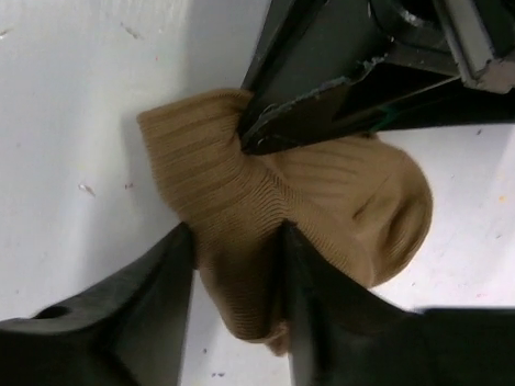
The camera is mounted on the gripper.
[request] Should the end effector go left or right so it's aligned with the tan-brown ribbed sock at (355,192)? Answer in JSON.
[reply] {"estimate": "right"}
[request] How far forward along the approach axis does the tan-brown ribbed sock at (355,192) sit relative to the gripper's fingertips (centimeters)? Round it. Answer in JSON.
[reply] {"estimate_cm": 3}
